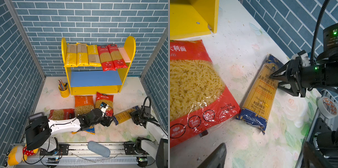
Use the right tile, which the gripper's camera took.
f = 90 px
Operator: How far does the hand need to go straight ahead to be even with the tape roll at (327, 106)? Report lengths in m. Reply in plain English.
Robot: Depth-wise, along the approach, the tape roll at (327, 106) lies in front of the fingers by 0.28 m.
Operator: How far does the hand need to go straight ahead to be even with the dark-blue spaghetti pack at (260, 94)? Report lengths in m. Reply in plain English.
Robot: Depth-wise, along the approach, the dark-blue spaghetti pack at (260, 94) lies in front of the fingers by 0.17 m.
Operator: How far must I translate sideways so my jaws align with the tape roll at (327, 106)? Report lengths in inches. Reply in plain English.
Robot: Compared with the fingertips, the tape roll at (327, 106) sits off to the side by 11 in right.
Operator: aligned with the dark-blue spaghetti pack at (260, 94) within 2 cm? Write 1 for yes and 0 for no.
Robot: 0
